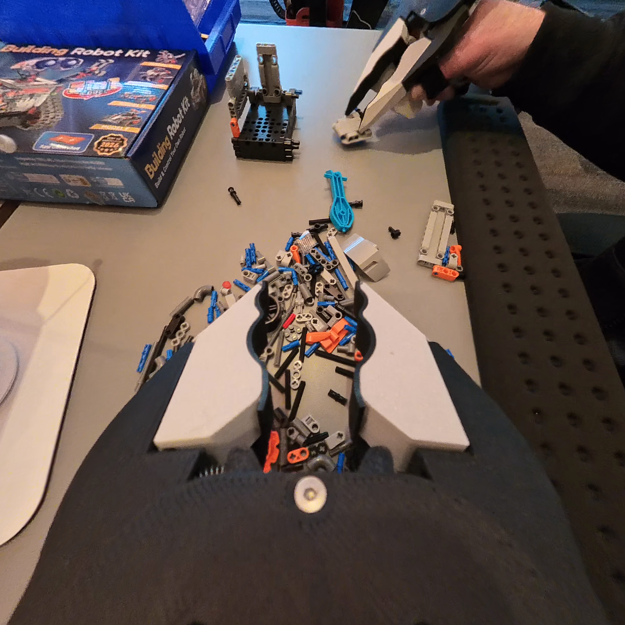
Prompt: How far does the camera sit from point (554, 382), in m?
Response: 0.199 meters

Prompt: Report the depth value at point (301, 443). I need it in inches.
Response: 7.5 inches

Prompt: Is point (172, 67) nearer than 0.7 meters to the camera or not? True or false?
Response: true

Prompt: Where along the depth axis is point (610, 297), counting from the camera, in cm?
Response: 23.6 centimeters

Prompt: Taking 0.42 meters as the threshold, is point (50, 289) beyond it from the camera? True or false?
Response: false

